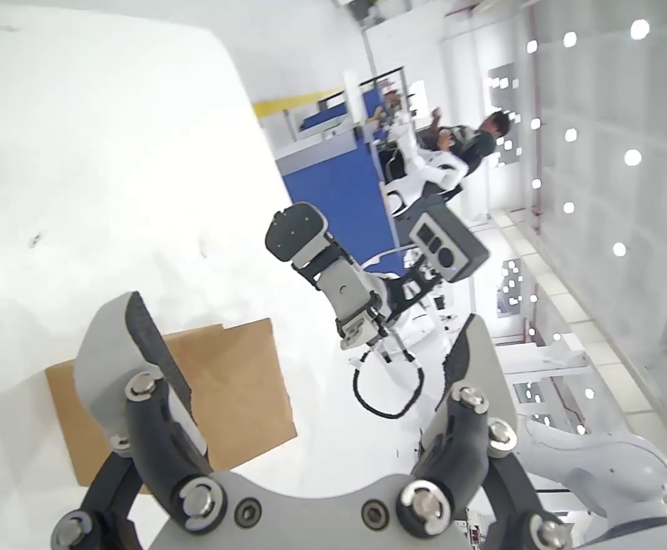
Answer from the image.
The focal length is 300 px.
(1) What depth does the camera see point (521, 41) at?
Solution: 5.39 m
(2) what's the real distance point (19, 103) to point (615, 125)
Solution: 6.05 m
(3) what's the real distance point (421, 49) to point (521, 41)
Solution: 1.66 m
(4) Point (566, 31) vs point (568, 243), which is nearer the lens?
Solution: point (566, 31)
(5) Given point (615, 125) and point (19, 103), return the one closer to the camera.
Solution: point (19, 103)
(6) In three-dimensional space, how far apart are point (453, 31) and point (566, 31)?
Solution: 1.77 m
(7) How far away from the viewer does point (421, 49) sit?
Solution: 5.76 m
